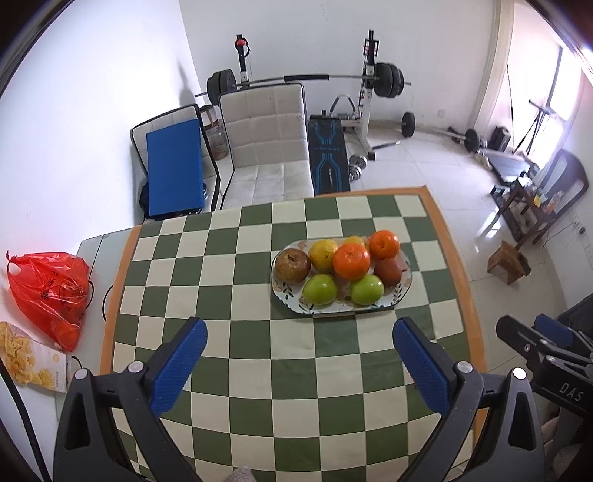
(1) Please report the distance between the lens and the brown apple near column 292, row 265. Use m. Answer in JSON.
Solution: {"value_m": 0.392}
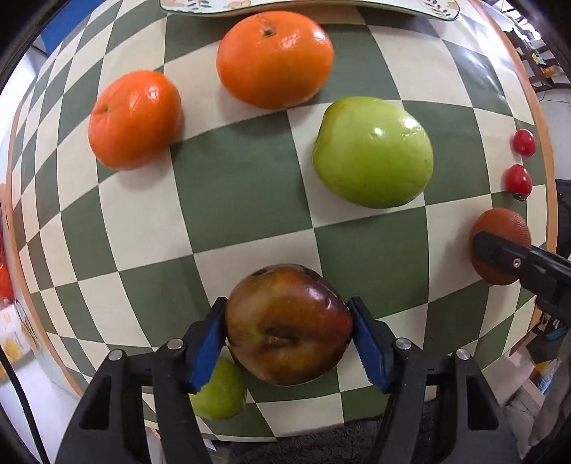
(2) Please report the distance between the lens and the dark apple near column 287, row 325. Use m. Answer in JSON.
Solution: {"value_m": 0.087}
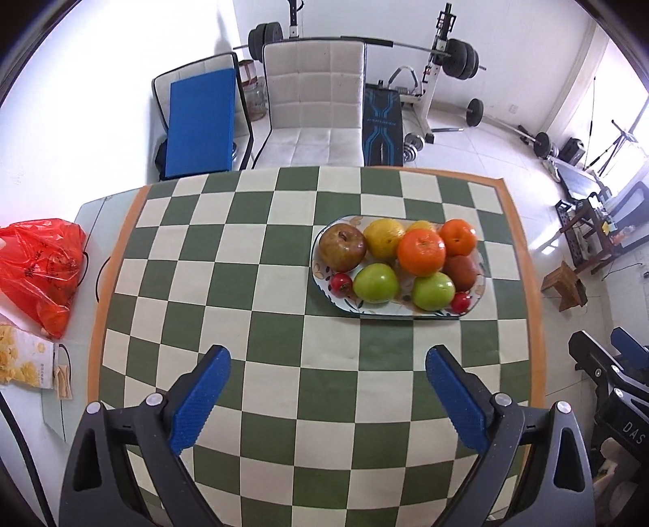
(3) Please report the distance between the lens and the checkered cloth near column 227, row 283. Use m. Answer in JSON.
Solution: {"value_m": 0.368}
